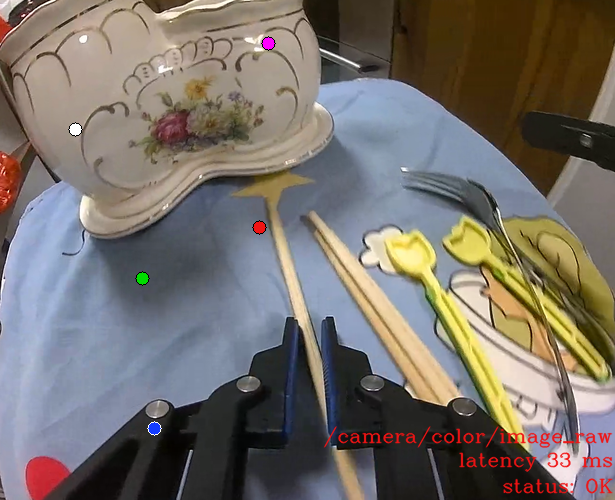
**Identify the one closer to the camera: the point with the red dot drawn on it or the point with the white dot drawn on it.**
the point with the white dot drawn on it

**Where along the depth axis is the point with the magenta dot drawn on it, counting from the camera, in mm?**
Maybe 110 mm.

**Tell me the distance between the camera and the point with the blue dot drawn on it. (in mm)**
I'd estimate 57 mm.

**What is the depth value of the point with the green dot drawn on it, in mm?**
Roughly 145 mm.

